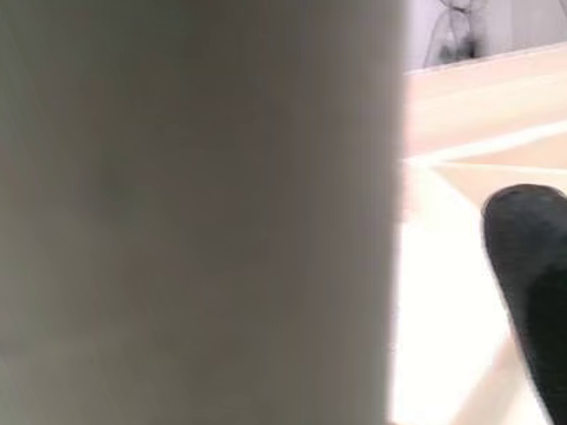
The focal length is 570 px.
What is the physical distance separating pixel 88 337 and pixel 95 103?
2.7 cm

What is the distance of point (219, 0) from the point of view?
64mm

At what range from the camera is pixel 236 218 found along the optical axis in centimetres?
6.7

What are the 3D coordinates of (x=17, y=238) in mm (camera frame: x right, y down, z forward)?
(-30, 3, 63)

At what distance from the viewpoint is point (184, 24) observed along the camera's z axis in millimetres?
62

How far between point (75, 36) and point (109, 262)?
25 mm

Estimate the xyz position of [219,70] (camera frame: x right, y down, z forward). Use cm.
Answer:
(-0.8, -1.7, 6.5)

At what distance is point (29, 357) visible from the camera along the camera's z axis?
67 mm

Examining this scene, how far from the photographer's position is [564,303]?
6.9cm

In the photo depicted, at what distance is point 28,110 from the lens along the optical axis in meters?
0.060

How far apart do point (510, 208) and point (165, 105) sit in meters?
0.052

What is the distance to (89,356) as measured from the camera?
66 mm

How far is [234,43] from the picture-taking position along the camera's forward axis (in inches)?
2.60

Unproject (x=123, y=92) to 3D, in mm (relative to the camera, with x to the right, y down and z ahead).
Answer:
(-17, -13, 60)

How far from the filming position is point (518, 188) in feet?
0.286

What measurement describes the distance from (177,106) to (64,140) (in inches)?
0.50

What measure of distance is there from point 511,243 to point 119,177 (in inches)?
2.11
